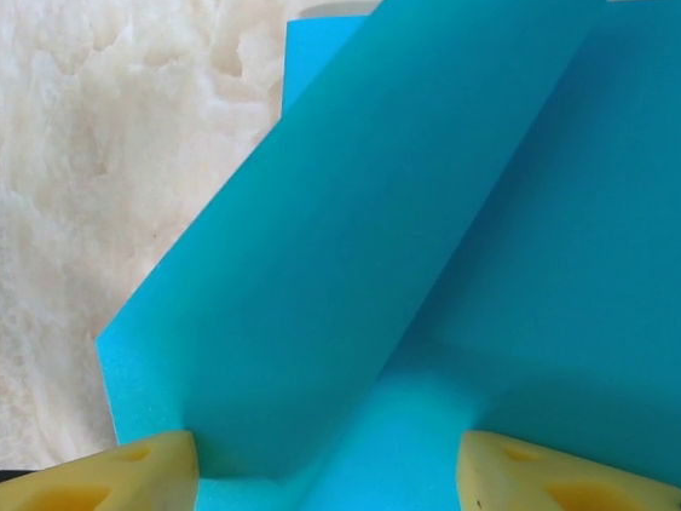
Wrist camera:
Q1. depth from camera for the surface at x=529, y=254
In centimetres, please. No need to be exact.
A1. Roughly 8 cm.

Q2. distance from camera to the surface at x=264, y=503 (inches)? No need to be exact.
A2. Roughly 4 in.

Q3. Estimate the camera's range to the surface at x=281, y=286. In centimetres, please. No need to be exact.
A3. Roughly 8 cm.

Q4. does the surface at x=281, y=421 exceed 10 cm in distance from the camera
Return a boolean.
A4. False

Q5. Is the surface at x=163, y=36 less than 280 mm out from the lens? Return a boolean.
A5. True

